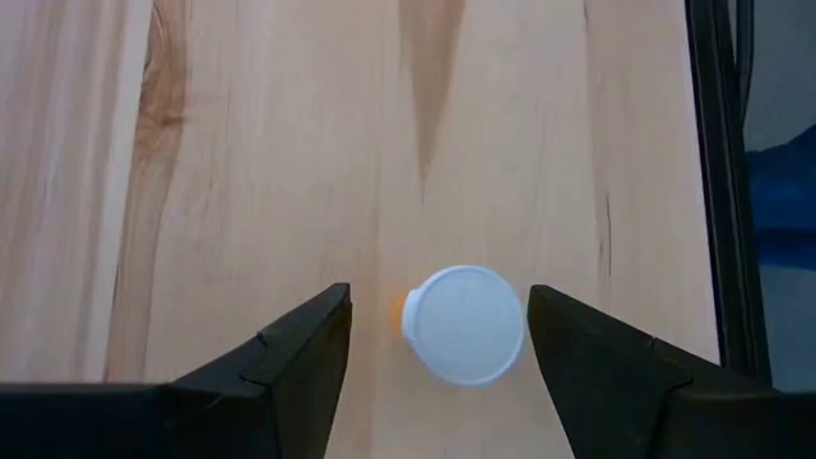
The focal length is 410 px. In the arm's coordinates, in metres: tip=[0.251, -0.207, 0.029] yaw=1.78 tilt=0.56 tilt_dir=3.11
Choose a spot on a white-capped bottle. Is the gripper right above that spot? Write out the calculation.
White-capped bottle: pixel (464, 324)
Going straight down, the gripper lands at: (448, 305)
Gap right in the image ≈ -0.001 m
Gap up in the image ≈ -0.004 m
Image right, in the arm's axes = (cos(yaw), sin(yaw)) = (cos(1.78), sin(1.78)) = (-0.208, 0.978)
Image up, in the arm's axes = (-sin(yaw), cos(yaw)) = (-0.978, -0.208)
Move = gap right · image right + gap up · image up = -0.001 · (-0.208, 0.978) + (-0.004) · (-0.978, -0.208) = (0.004, 0.000) m
New position = tip + move = (0.251, -0.207) + (0.004, 0.000) = (0.255, -0.207) m
Distance to move = √(0.004² + 0.000²) = 0.004 m
Lined up (within 0.02 m)? 0.004 < 0.02, so yes
